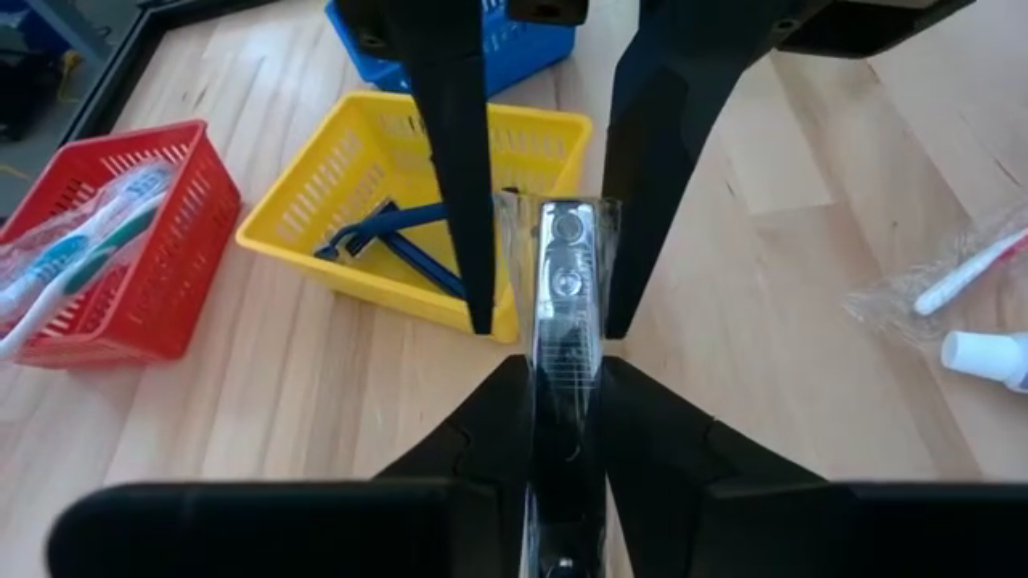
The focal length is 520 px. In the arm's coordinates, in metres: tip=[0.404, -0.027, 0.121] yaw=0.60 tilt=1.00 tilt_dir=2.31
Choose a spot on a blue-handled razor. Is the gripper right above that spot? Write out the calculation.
Blue-handled razor: at (387, 233)
Spot straight below the gripper: (566, 384)
Gap right in the picture ≈ -0.103 m
Gap up in the picture ≈ 0.145 m
Picture right, in the arm's axes = (cos(yaw), sin(yaw)) = (cos(0.60), sin(0.60)) = (0.825, 0.565)
Picture up, in the arm's axes = (-sin(yaw), cos(yaw)) = (-0.565, 0.825)
Move = gap right · picture right + gap up · picture up = -0.103 · (0.825, 0.565) + 0.145 · (-0.565, 0.825) = (-0.167, 0.061) m
New position = tip + move = (0.404, -0.027) + (-0.167, 0.061) = (0.237, 0.034) m
Length of the move = √((-0.167)² + 0.061²) = 0.178 m
Lined up (within 0.02 m)? 0.178 ≥ 0.02, so no
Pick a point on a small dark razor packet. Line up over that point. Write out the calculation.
Small dark razor packet: at (562, 297)
Spot straight below the gripper: (566, 384)
Gap right in the picture ≈ 0.003 m
Gap up in the picture ≈ 0.009 m
Picture right, in the arm's axes = (cos(yaw), sin(yaw)) = (cos(0.60), sin(0.60)) = (0.825, 0.565)
Picture up, in the arm's axes = (-sin(yaw), cos(yaw)) = (-0.565, 0.825)
Move = gap right · picture right + gap up · picture up = 0.003 · (0.825, 0.565) + 0.009 · (-0.565, 0.825) = (-0.003, 0.009) m
New position = tip + move = (0.404, -0.027) + (-0.003, 0.009) = (0.401, -0.018) m
Length of the move = √((-0.003)² + 0.009²) = 0.009 m
Lined up already (within 0.02 m)? 0.009 < 0.02, so yes
